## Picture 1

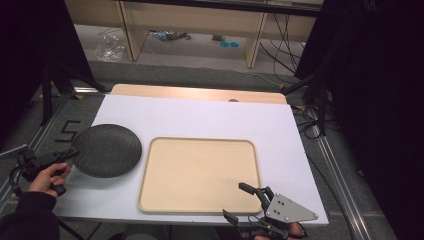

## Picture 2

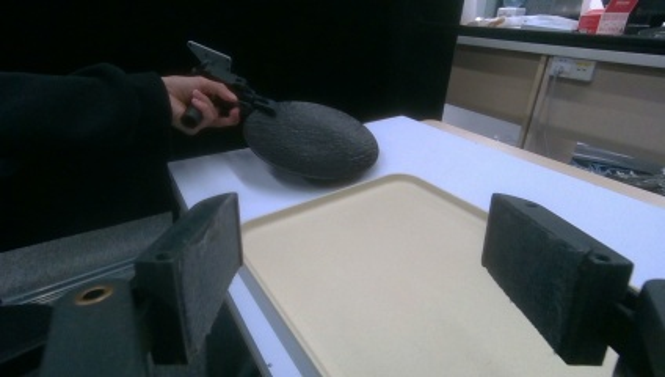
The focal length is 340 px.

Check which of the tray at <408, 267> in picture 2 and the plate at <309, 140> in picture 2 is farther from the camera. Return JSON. {"result": "plate"}
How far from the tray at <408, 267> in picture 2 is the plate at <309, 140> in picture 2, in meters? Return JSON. {"result_m": 0.262}
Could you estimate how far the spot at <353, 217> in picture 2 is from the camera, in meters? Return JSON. {"result_m": 0.399}
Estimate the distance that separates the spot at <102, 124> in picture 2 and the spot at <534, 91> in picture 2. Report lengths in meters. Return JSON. {"result_m": 1.260}
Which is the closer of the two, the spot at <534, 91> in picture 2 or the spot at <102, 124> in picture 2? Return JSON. {"result": "spot at <102, 124> in picture 2"}
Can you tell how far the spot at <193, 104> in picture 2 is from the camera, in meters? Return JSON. {"result_m": 0.476}
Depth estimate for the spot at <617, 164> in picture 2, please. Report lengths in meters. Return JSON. {"result_m": 1.308}
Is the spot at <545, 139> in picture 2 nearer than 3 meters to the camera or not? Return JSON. {"result": true}
